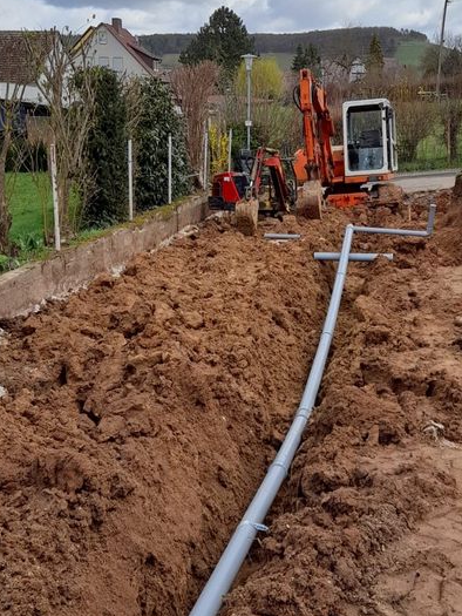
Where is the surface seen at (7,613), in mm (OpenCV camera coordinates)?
(-1047, 1435, 3598)

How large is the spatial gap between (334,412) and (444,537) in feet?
5.95

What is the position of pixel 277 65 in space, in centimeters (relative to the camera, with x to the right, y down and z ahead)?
(420, -2185, 6701)

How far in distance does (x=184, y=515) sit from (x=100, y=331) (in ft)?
8.89

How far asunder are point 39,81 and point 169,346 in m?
5.51

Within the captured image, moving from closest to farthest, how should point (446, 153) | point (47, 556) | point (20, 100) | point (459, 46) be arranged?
point (47, 556), point (20, 100), point (446, 153), point (459, 46)

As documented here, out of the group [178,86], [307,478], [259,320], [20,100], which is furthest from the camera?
[178,86]

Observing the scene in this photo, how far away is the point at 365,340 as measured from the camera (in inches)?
302

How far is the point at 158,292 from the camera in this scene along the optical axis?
855cm

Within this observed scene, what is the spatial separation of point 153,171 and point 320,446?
9.15 m

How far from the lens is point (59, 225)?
9143mm

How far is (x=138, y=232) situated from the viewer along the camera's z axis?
1114cm

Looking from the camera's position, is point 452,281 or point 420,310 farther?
point 452,281

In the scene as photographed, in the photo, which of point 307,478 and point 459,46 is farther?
point 459,46

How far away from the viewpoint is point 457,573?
388 cm

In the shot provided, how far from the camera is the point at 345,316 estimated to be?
8.96m

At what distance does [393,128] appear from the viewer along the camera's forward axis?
16.5 metres

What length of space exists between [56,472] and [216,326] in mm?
3150

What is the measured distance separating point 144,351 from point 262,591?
9.62 ft

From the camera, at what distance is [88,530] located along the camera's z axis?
429cm

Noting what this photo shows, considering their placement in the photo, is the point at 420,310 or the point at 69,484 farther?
the point at 420,310

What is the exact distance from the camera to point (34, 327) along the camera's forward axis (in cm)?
713

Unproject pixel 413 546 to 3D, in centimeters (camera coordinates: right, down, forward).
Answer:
(103, 134, 413)
